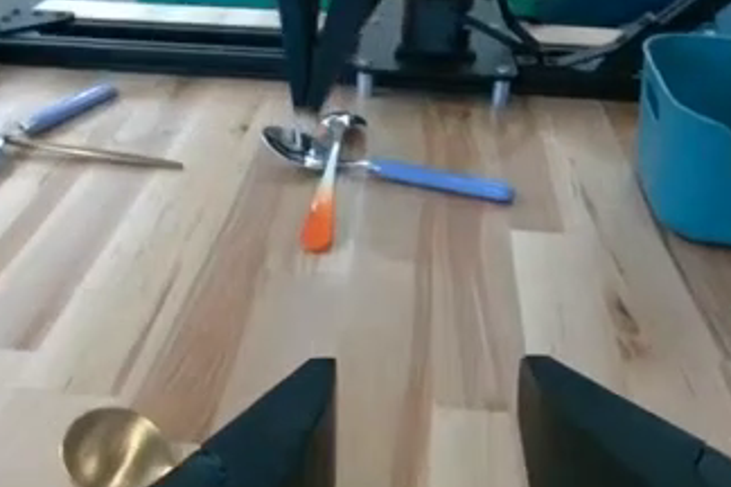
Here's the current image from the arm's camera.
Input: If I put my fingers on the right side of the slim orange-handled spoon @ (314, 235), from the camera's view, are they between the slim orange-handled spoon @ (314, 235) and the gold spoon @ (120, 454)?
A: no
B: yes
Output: A
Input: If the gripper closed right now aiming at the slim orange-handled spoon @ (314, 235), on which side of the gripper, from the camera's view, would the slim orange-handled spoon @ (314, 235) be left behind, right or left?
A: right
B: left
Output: B
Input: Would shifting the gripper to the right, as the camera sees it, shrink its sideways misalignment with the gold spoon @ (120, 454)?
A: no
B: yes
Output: A
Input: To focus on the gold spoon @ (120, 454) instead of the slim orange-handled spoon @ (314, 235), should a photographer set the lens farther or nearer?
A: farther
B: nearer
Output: B
